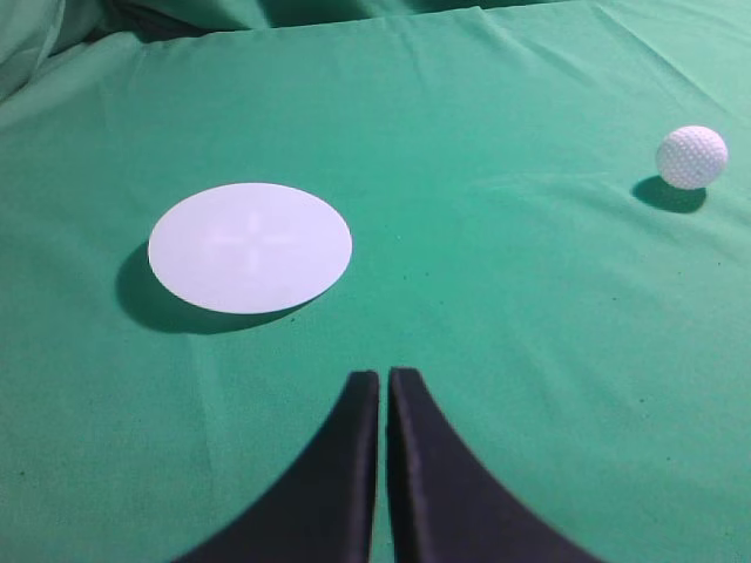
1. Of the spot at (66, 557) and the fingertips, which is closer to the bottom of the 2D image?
the spot at (66, 557)
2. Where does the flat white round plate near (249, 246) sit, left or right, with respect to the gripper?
left
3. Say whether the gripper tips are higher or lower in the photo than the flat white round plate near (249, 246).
lower
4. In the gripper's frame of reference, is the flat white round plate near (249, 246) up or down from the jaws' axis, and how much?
down: 4.3 centimetres
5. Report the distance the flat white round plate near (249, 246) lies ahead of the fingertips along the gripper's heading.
about 22.4 centimetres
